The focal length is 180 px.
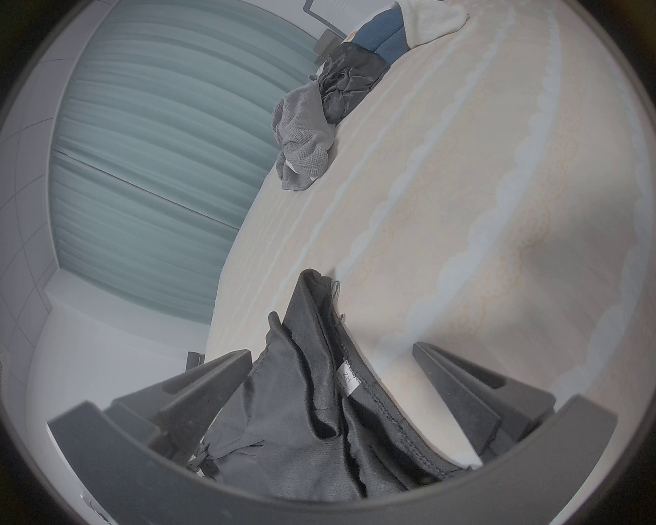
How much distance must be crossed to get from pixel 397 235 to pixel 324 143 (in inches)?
8.47

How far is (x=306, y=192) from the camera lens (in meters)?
0.287

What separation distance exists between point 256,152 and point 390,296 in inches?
59.99

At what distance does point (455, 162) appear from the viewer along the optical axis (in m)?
0.092

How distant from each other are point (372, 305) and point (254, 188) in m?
1.551

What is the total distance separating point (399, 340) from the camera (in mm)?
92

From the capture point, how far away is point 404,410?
0.237 ft

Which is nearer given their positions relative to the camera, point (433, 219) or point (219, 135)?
point (433, 219)

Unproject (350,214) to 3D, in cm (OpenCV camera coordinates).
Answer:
(2.3, -4.8, 16.8)

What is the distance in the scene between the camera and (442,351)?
70 mm

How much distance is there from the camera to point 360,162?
184 millimetres

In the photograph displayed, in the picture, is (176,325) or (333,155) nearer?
(333,155)

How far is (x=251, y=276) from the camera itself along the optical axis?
1.308 feet

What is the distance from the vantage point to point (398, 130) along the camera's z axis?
14.8 centimetres

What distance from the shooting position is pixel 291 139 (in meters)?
0.245

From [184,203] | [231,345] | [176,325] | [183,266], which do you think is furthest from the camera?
[176,325]

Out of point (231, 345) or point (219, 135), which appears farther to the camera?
point (219, 135)

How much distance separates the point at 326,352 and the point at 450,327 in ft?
0.264

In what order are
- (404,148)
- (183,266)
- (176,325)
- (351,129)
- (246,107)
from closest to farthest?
1. (404,148)
2. (351,129)
3. (246,107)
4. (183,266)
5. (176,325)

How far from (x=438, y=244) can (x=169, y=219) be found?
192.6cm

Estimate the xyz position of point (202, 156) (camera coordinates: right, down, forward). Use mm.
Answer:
(-971, -831, 1062)

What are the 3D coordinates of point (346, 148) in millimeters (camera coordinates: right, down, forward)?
(28, -167, 229)

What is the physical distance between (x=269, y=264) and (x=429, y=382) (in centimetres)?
29.6
